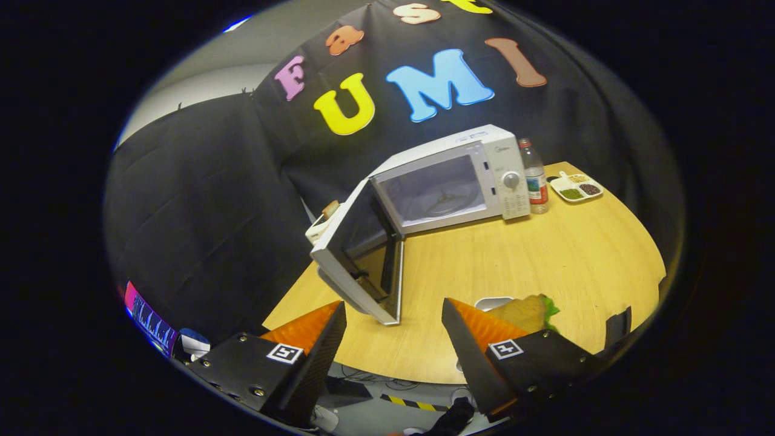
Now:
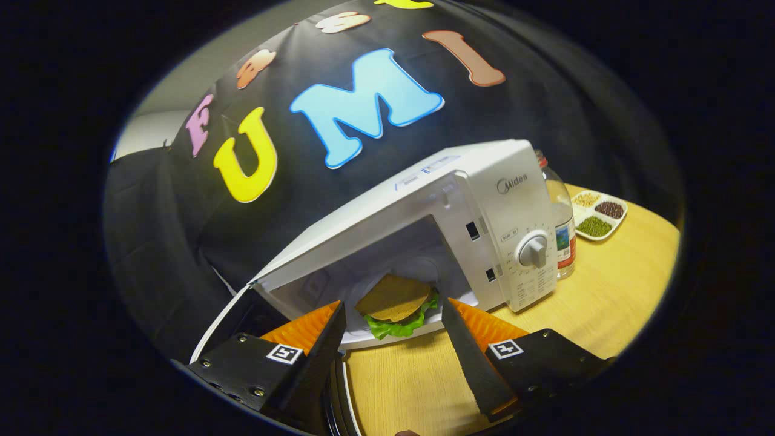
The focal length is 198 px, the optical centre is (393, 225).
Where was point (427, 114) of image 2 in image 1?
[481, 100]
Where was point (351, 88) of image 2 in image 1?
[432, 74]
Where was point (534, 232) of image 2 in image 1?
[511, 171]
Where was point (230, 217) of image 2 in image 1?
[322, 145]
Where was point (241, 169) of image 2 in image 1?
[342, 112]
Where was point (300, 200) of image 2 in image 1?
[387, 140]
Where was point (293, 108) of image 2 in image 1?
[388, 78]
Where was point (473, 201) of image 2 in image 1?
[486, 153]
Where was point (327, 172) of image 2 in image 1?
[410, 124]
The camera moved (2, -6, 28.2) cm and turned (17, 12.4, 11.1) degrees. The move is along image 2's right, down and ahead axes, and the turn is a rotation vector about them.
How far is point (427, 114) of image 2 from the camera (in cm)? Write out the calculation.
Same point in image 1: (481, 100)
Lens distortion: too large to triangulate
Depth ≈ 41.2 cm
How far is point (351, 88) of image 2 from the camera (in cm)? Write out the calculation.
Same point in image 1: (432, 74)
Lens distortion: too large to triangulate
Depth ≈ 39.3 cm
